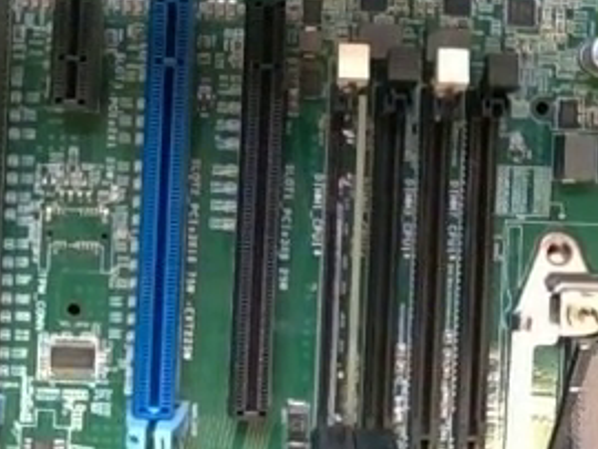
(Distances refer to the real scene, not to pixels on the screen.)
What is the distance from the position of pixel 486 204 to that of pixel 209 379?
0.239ft

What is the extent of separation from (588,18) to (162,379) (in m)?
0.123

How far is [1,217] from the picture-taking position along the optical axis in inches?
7.62

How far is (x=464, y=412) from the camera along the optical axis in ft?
0.654

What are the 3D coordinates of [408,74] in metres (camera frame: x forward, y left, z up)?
(0.176, -0.022, 0.031)

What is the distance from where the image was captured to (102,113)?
0.630 ft

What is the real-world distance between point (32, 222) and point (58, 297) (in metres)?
0.018

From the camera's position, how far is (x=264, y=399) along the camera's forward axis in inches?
7.65

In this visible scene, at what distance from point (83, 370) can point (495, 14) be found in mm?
122

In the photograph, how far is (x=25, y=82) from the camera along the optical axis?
0.190 meters

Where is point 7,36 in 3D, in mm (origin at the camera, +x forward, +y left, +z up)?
(188, 65, 42)

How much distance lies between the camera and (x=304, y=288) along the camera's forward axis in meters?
0.197

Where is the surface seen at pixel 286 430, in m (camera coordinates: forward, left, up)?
(0.200, 0.003, -0.045)

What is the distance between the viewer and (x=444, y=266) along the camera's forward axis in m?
0.197

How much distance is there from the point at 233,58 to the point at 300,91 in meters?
0.017

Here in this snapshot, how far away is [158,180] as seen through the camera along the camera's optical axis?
0.604 ft

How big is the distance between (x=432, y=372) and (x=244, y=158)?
64 millimetres

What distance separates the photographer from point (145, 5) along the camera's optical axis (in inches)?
7.46
